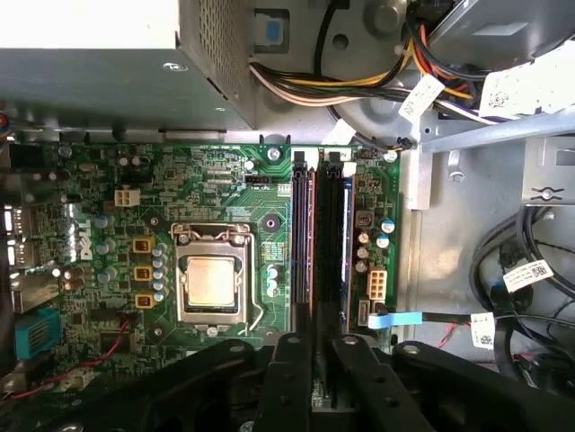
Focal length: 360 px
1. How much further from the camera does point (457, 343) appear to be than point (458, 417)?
159 mm
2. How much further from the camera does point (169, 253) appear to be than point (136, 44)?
150 mm
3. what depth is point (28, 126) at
215 mm
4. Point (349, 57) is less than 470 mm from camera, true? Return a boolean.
true
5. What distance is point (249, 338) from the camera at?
236 mm
